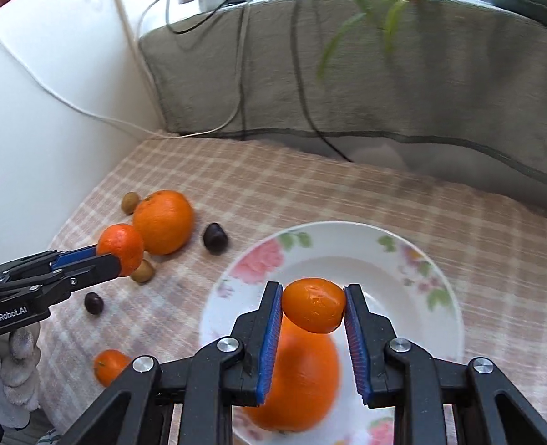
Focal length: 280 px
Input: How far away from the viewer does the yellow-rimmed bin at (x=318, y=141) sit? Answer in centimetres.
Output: I can't find the yellow-rimmed bin in this picture.
Input: distance between the spot at pixel (x=321, y=81) and the plate at (x=404, y=270)? Answer in centimetres.
Output: 22.4 centimeters
Input: is there an orange here
Output: yep
